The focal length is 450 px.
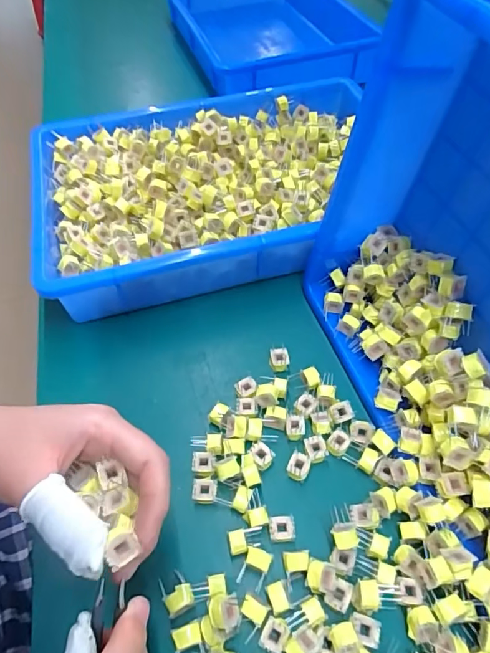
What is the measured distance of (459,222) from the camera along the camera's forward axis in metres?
0.307

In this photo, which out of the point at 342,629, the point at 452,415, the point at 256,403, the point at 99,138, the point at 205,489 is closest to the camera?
the point at 342,629

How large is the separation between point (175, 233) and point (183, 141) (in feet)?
0.421

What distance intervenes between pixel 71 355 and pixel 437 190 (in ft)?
1.046

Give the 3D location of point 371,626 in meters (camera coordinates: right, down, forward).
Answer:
(0.072, 0.172, 0.256)

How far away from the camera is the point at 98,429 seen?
0.241 meters

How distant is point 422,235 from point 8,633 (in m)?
0.455

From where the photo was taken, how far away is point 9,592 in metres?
0.392

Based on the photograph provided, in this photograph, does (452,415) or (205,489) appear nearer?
(452,415)

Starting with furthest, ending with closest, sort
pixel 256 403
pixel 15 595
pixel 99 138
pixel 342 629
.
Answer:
pixel 99 138 → pixel 15 595 → pixel 256 403 → pixel 342 629

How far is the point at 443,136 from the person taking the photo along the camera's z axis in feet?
0.982

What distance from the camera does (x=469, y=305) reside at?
0.293 metres

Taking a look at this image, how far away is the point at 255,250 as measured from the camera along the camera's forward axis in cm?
37.4

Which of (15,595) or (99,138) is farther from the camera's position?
(99,138)

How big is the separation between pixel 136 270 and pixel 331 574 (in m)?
0.252

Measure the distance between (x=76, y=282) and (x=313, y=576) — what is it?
26.5 cm

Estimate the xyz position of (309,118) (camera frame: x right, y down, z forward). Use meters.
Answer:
(0.073, -0.237, 0.509)

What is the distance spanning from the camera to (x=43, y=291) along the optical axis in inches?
13.66

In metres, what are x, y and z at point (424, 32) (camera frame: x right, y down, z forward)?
(0.097, -0.159, 0.241)

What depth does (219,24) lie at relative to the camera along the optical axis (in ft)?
2.616

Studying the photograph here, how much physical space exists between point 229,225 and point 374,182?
12.9 cm

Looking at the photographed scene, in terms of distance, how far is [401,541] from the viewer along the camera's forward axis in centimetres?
28.2
